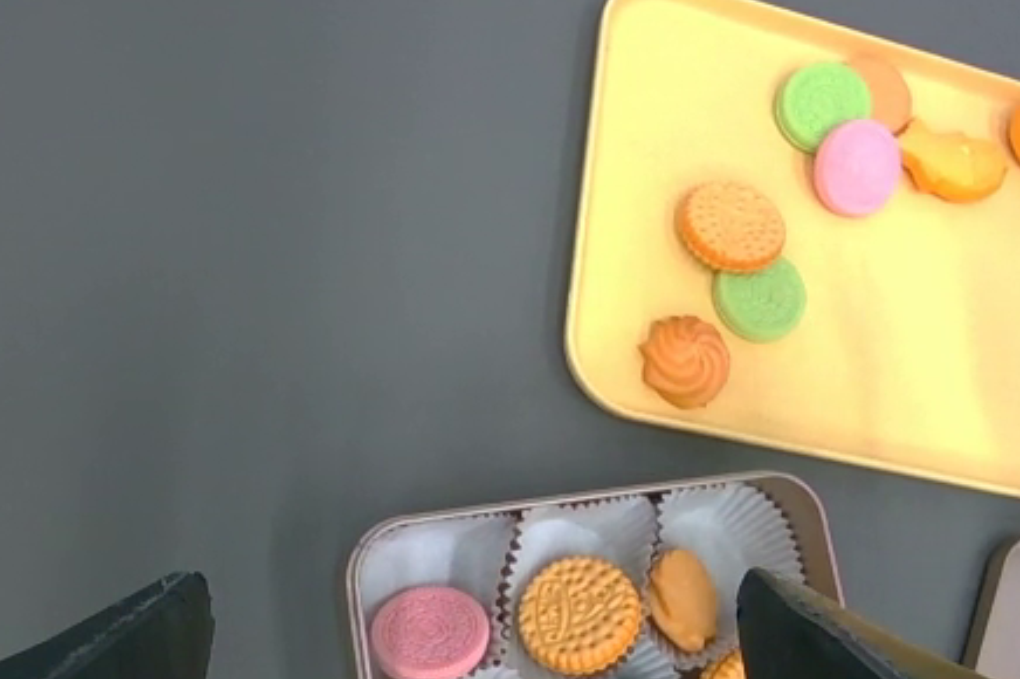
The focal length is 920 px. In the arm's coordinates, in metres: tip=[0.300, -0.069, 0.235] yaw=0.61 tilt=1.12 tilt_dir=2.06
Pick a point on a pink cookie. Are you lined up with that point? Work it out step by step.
Pink cookie: at (857, 169)
Spot straight below the gripper: (342, 654)
Offset right in the picture ≈ 0.233 m
Offset up in the picture ≈ 0.229 m
Picture right, in the arm's axes = (cos(yaw), sin(yaw)) = (cos(0.61), sin(0.61)) = (0.820, 0.573)
Picture up, in the arm's axes = (-sin(yaw), cos(yaw)) = (-0.573, 0.820)
Move = offset right · picture right + offset up · picture up = 0.233 · (0.820, 0.573) + 0.229 · (-0.573, 0.820) = (0.060, 0.321) m
Target = tip + move = (0.300, -0.069) + (0.060, 0.321) = (0.360, 0.252) m
Distance to move = √(0.060² + 0.321²) = 0.327 m
Lined up (within 0.02 m)? 0.327 ≥ 0.02, so no
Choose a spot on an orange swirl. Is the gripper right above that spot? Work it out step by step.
Orange swirl: at (684, 352)
Spot straight below the gripper: (342, 654)
Offset right in the picture ≈ 0.141 m
Offset up in the picture ≈ 0.130 m
Picture right, in the arm's axes = (cos(yaw), sin(yaw)) = (cos(0.61), sin(0.61)) = (0.820, 0.573)
Picture up, in the arm's axes = (-sin(yaw), cos(yaw)) = (-0.573, 0.820)
Move = offset right · picture right + offset up · picture up = 0.141 · (0.820, 0.573) + 0.130 · (-0.573, 0.820) = (0.041, 0.187) m
Target = tip + move = (0.300, -0.069) + (0.041, 0.187) = (0.341, 0.118) m
Distance to move = √(0.041² + 0.187²) = 0.191 m
Lined up (within 0.02 m)? 0.191 ≥ 0.02, so no
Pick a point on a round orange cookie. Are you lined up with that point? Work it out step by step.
Round orange cookie: at (731, 228)
Spot straight below the gripper: (342, 654)
Offset right in the picture ≈ 0.165 m
Offset up in the picture ≈ 0.190 m
Picture right, in the arm's axes = (cos(yaw), sin(yaw)) = (cos(0.61), sin(0.61)) = (0.820, 0.573)
Picture up, in the arm's axes = (-sin(yaw), cos(yaw)) = (-0.573, 0.820)
Move = offset right · picture right + offset up · picture up = 0.165 · (0.820, 0.573) + 0.190 · (-0.573, 0.820) = (0.026, 0.250) m
Target = tip + move = (0.300, -0.069) + (0.026, 0.250) = (0.326, 0.181) m
Distance to move = √(0.026² + 0.250²) = 0.251 m
Lined up (within 0.02 m)? 0.251 ≥ 0.02, so no
